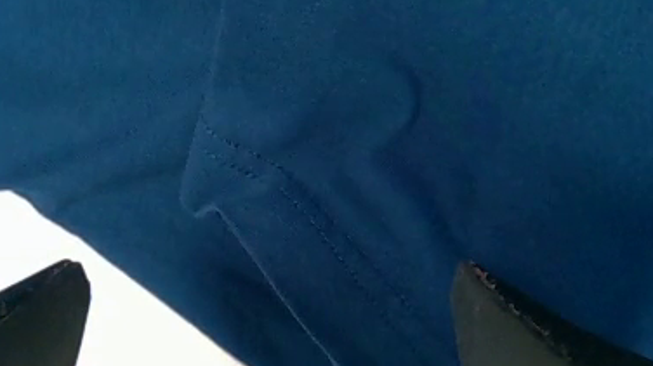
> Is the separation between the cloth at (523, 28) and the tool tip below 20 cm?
yes
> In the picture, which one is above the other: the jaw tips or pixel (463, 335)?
the jaw tips
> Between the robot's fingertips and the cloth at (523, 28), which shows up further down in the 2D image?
the robot's fingertips
